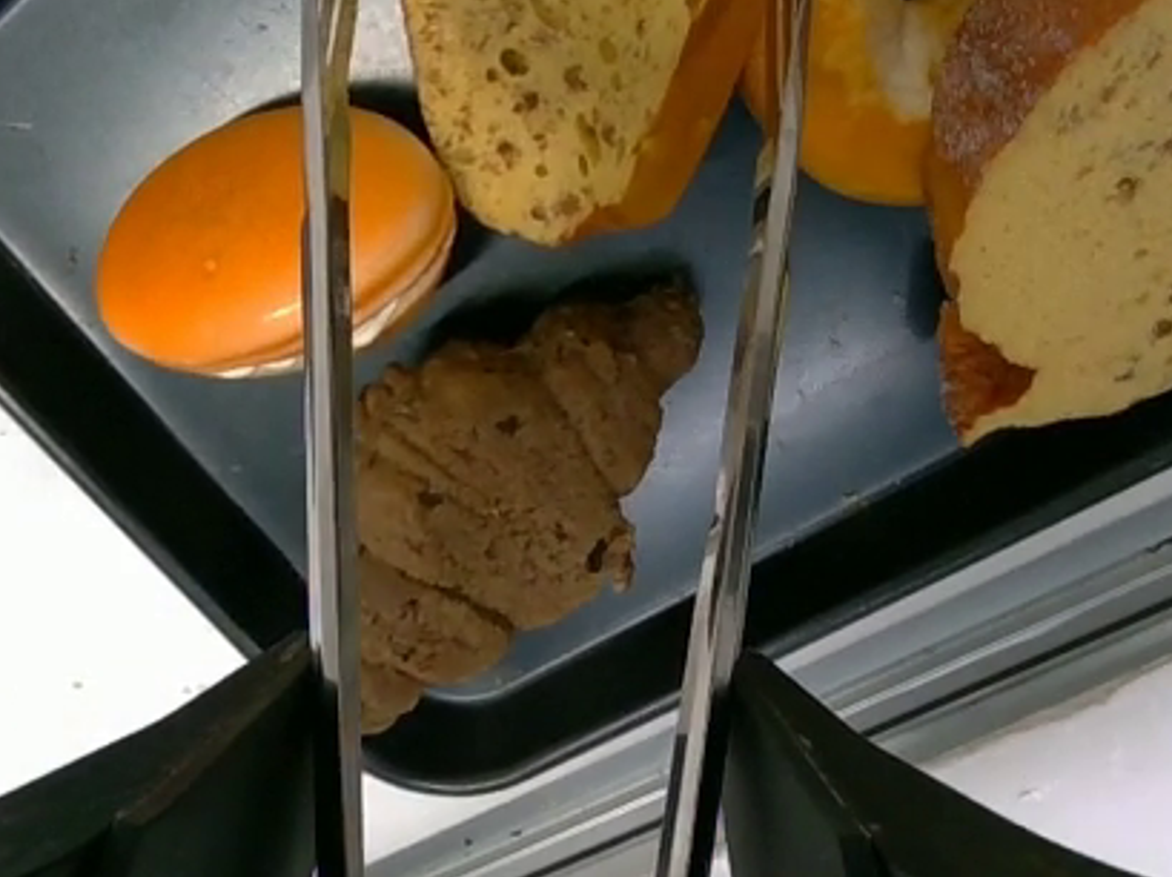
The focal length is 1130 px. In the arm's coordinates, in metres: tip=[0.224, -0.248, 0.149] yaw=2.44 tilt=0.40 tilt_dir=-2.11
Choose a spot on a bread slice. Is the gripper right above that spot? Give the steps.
Bread slice: pixel (568, 12)
Where the gripper would land: (575, 392)
Error right in the image ≈ -0.002 m
Error up in the image ≈ 0.074 m
Image right, in the arm's axes = (cos(yaw), sin(yaw)) = (cos(2.44), sin(2.44)) = (-0.764, 0.645)
Image up, in the arm's axes = (-sin(yaw), cos(yaw)) = (-0.645, -0.764)
Move = error right × image right + error up × image up = -0.002 × (-0.764, 0.645) + 0.074 × (-0.645, -0.764) = (-0.046, -0.058) m
Goal = tip + move = (0.224, -0.248) + (-0.046, -0.058) = (0.178, -0.306) m
Length of the move = √((-0.046)² + (-0.058)²) = 0.074 m
Lined up (within 0.02 m)? 0.074 ≥ 0.02, so no
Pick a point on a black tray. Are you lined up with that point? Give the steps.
Black tray: pixel (81, 98)
Where the gripper would land: (575, 392)
Error right in the image ≈ -0.115 m
Error up in the image ≈ 0.053 m
Image right, in the arm's axes = (cos(yaw), sin(yaw)) = (cos(2.44), sin(2.44)) = (-0.764, 0.645)
Image up, in the arm's axes = (-sin(yaw), cos(yaw)) = (-0.645, -0.764)
Move = error right × image right + error up × image up = -0.115 × (-0.764, 0.645) + 0.053 × (-0.645, -0.764) = (0.054, -0.115) m
Goal = tip + move = (0.224, -0.248) + (0.054, -0.115) = (0.278, -0.363) m
Length of the move = √(0.054² + (-0.115)²) = 0.127 m
Lined up (within 0.02 m)? 0.127 ≥ 0.02, so no
